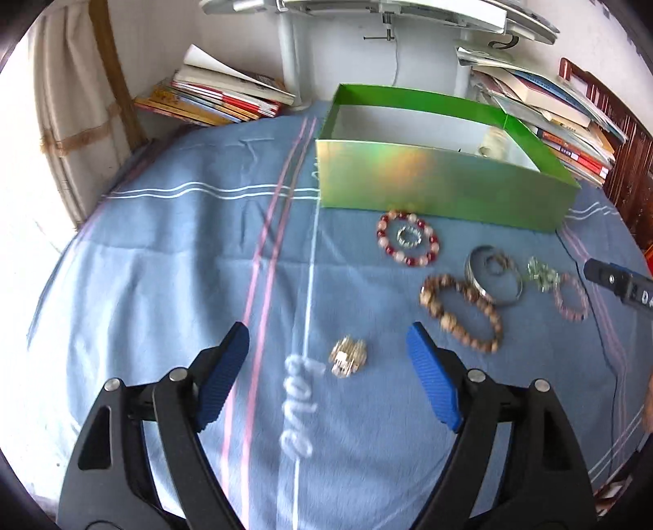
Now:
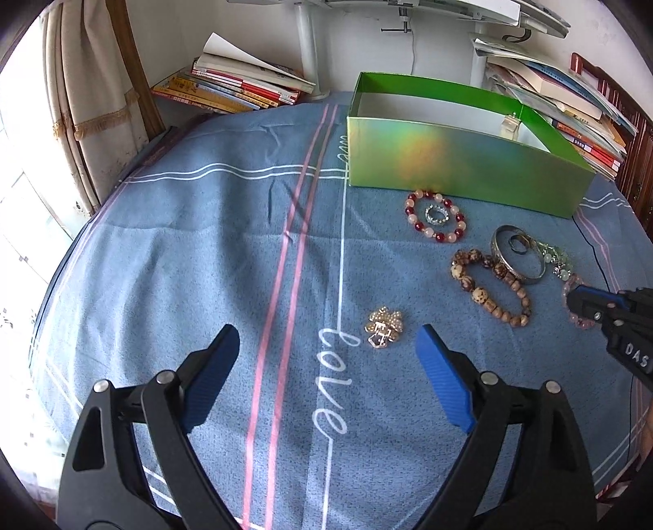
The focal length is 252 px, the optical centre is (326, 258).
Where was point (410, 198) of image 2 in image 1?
[383, 219]
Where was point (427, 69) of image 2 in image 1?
[411, 78]
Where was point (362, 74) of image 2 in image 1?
[341, 86]
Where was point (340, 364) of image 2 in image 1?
[305, 391]
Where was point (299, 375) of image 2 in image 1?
[267, 400]
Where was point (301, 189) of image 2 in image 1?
[273, 211]
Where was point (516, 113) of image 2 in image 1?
[500, 123]
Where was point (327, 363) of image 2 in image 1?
[293, 389]
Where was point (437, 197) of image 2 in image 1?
[411, 217]
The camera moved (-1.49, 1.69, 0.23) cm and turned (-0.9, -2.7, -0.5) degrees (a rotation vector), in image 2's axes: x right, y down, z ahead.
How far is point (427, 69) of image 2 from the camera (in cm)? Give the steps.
Same point in image 1: (411, 78)
Lens distortion: too large to triangulate
Depth ≈ 40.5 cm
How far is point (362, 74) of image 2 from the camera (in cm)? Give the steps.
Same point in image 1: (341, 86)
Lens distortion: too large to triangulate
Depth ≈ 28.9 cm
